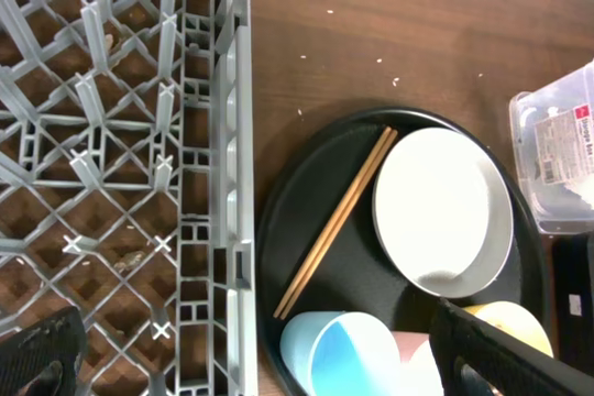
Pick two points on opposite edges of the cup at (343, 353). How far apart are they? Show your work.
Real span: about 9.5 cm
Edge pixels: (282, 353), (398, 353)
Apparent span = 398 - 282 = 116 px
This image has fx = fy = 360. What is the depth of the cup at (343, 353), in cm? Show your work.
Depth = focal length * real span / apparent span = 360 * 9.5 / 116 = 29.5 cm
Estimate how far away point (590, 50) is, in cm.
55.6
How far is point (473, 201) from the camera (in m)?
0.42
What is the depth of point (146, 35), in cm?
32.9
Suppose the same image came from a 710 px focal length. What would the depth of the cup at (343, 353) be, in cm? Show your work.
Depth = focal length * real span / apparent span = 710 * 9.5 / 116 = 58.1 cm
